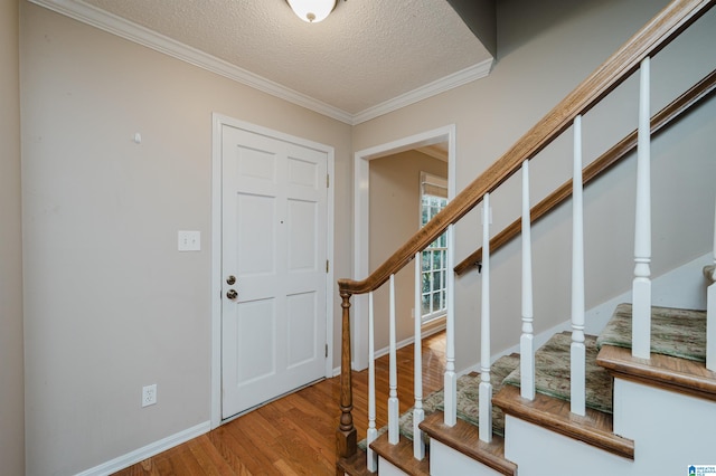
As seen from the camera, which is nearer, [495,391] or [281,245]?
[495,391]

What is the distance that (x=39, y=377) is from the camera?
1.38 metres

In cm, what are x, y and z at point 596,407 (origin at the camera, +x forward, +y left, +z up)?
(83, -67, -47)

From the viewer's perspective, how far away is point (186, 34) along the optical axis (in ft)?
5.49

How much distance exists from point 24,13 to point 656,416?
2.71 m

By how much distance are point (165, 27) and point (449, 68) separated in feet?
5.66

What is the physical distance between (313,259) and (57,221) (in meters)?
1.55

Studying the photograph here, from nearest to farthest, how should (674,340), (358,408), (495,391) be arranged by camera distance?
1. (674,340)
2. (495,391)
3. (358,408)

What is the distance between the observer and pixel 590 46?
162 centimetres

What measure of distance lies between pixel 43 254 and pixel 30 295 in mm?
191

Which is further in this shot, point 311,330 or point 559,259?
point 311,330

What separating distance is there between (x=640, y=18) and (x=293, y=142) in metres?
2.13

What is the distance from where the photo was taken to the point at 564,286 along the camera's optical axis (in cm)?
166

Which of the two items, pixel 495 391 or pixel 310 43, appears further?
pixel 310 43

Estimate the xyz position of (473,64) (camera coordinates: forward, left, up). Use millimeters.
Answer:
(1981, -774, 1163)

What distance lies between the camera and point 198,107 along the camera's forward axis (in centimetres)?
187

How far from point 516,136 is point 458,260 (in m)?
0.89

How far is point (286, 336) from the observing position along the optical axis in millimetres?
2342

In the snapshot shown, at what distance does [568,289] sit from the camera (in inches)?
64.3

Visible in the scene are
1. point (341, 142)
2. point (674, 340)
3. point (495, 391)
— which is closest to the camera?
point (674, 340)

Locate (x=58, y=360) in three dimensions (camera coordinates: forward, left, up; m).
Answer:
(1.42, 1.44, -0.59)

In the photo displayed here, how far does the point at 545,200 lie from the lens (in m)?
1.66

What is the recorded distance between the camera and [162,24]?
1.59 metres
